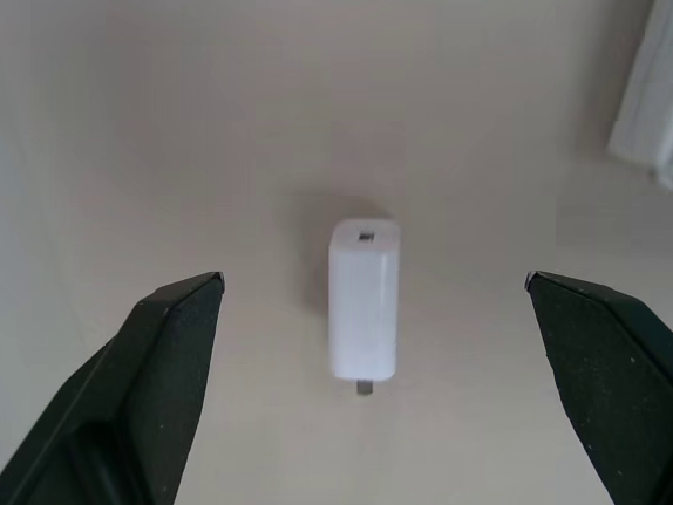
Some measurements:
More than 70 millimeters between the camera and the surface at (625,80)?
yes
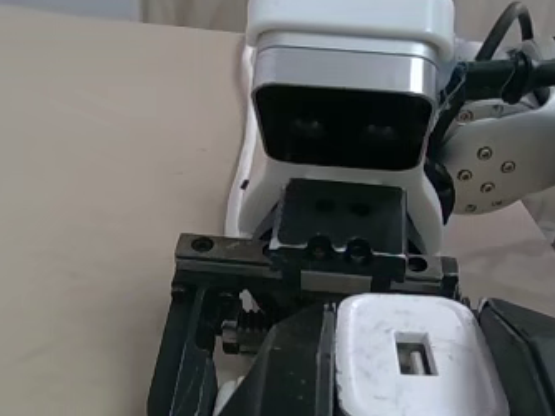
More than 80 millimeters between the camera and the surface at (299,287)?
yes
